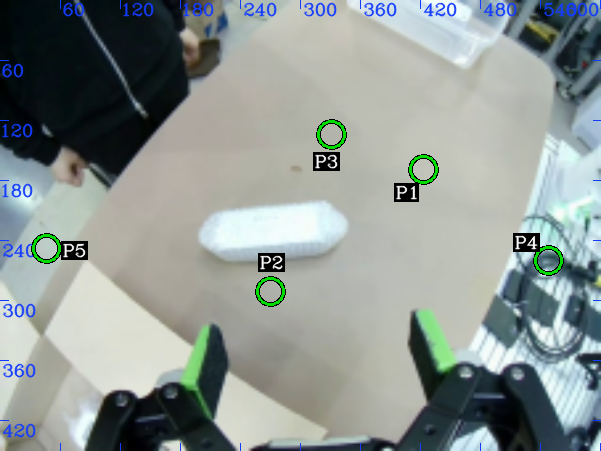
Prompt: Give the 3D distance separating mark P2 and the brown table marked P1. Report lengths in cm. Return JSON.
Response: {"answer_cm": 29.7}

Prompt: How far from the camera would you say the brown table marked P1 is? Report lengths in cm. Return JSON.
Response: {"answer_cm": 50.5}

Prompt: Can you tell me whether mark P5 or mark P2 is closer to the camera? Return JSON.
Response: {"answer": "mark P2"}

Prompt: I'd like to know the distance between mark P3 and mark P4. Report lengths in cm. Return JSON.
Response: {"answer_cm": 54.2}

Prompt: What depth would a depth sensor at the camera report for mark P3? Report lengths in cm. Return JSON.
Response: {"answer_cm": 52.3}

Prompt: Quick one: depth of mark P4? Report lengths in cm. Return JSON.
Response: {"answer_cm": 59.8}

